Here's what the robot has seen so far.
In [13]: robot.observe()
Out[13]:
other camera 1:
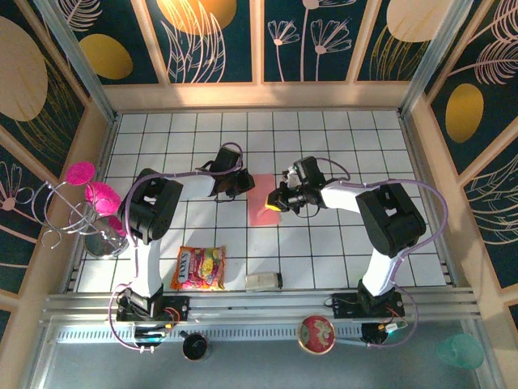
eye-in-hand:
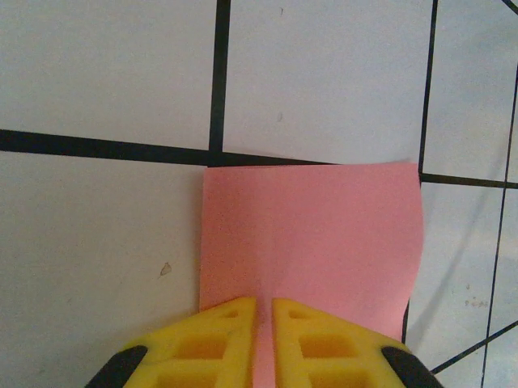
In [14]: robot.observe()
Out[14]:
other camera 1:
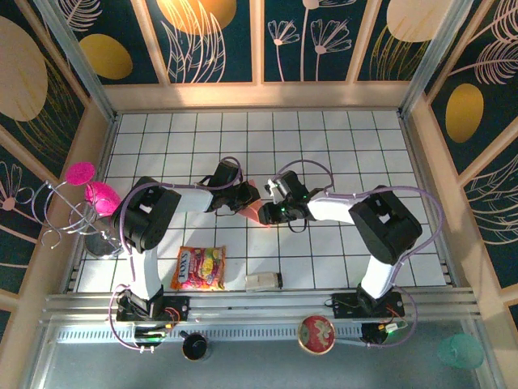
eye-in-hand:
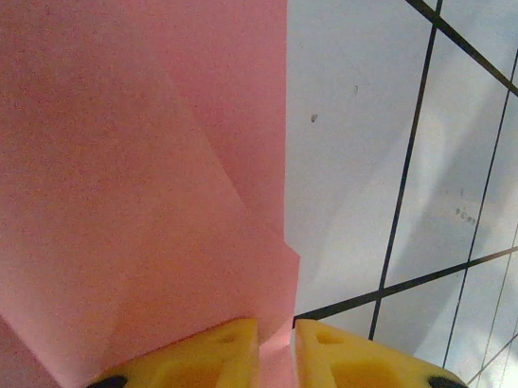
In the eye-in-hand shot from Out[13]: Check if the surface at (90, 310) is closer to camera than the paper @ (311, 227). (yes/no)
yes
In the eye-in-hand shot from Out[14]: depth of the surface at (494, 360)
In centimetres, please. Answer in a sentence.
I'd say 31.8 centimetres.
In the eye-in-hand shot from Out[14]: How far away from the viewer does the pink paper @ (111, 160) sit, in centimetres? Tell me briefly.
About 6.0 centimetres.
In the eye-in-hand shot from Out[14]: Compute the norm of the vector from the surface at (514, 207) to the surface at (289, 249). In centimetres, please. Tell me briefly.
approx 24.0 centimetres
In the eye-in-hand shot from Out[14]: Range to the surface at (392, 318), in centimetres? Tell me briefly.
15.2 centimetres.
